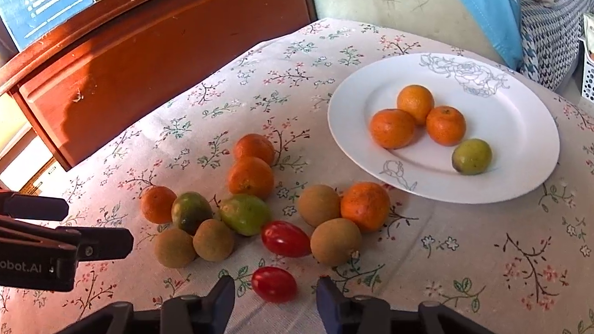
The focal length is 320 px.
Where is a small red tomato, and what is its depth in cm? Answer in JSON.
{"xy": [274, 284], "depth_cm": 16.6}
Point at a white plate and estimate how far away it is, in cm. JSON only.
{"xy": [502, 113], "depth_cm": 21.3}
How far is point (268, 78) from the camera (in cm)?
35.6
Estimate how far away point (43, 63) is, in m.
0.269
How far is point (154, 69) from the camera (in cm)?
36.4
